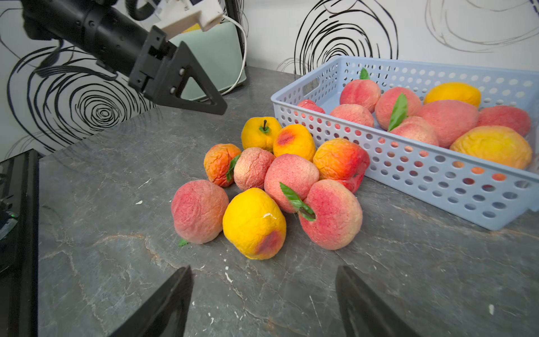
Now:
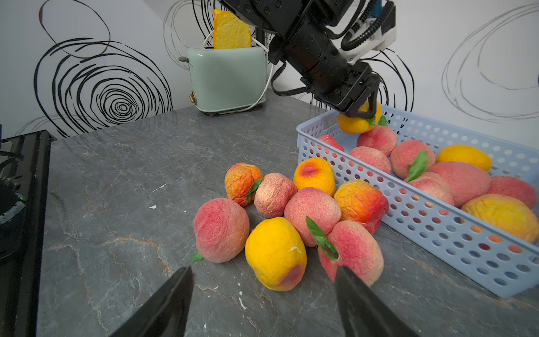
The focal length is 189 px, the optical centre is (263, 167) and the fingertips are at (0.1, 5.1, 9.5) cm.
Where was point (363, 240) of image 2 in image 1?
[336, 195]
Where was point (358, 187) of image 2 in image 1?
[334, 145]
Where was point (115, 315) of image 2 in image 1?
[108, 306]
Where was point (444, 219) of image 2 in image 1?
[426, 160]
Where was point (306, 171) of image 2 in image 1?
[283, 139]
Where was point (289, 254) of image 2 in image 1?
[263, 221]
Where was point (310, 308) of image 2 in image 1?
[296, 271]
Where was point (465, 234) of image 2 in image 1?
[448, 172]
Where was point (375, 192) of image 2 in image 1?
[351, 146]
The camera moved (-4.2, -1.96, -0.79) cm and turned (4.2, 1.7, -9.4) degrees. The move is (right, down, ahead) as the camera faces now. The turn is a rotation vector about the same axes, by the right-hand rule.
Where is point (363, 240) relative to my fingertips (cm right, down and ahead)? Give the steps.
In image 1: (336, 195)
Lens distortion: small
Without the rotation = (336, 195) rotated by (-4.2, -1.7, 9.4) degrees = (324, 220)
Shift in x = 324 - 363 = -39 px
Pixels from centre = 324 - 263 = 61 px
Depth = (focal length × move right - pixels from centre × move ahead) / shift = (189 × (-4.2) - 61 × (-0.79)) / (-39) = (-793.8 - (-48.19)) / (-39) = -745.61 / (-39) = 19.1 cm
Right of the camera ≈ 10.1 cm
Down from the camera ≈ 6.9 cm
From the fingertips = (right, down, depth) - fingertips = (10.1, 6.9, 19.1) - (0.1, 5.1, 9.5) = (10.0, 1.8, 9.6) cm
If I closed now, would that point be between the fingertips? no
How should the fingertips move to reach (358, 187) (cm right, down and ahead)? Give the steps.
In image 1: (334, 145)
Lens distortion: small
Without the rotation = (334, 145) rotated by (-4.2, -1.7, 9.4) degrees = (329, 170)
Shift in x = 329 - 358 = -29 px
Pixels from centre = 329 - 263 = 66 px
Depth = (focal length × move right - pixels from centre × move ahead) / shift = (189 × (-4.2) - 66 × (-0.79)) / (-29) = (-793.8 - (-52.14)) / (-29) = -741.66 / (-29) = 25.6 cm
Right of the camera ≈ 12.8 cm
Down from the camera ≈ 2.5 cm
From the fingertips = (right, down, depth) - fingertips = (12.8, 2.5, 25.6) - (0.1, 5.1, 9.5) = (12.7, -2.6, 16.1) cm
If I closed now, would that point be between the fingertips? no
